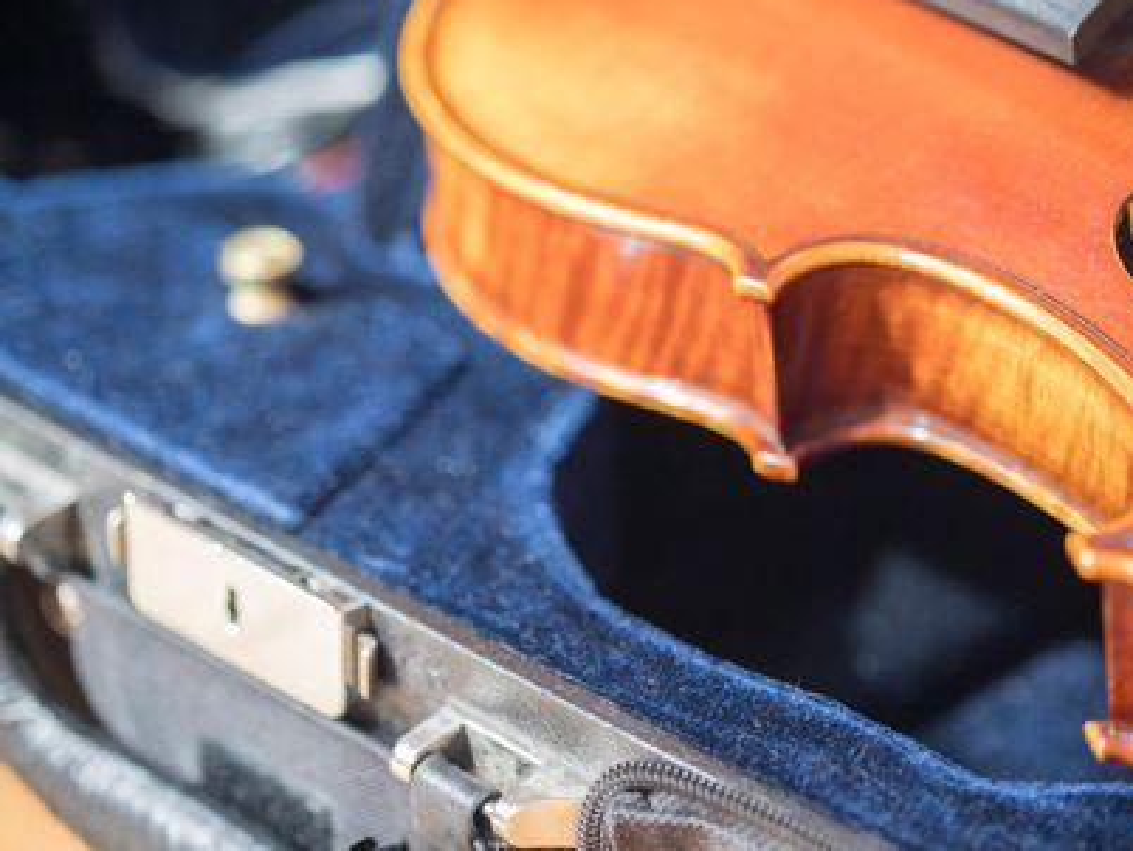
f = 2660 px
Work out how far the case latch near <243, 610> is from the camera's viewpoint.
18.7 inches
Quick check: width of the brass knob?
0.6 inches
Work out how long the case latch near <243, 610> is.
2.1 inches
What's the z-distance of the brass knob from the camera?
21.9 inches
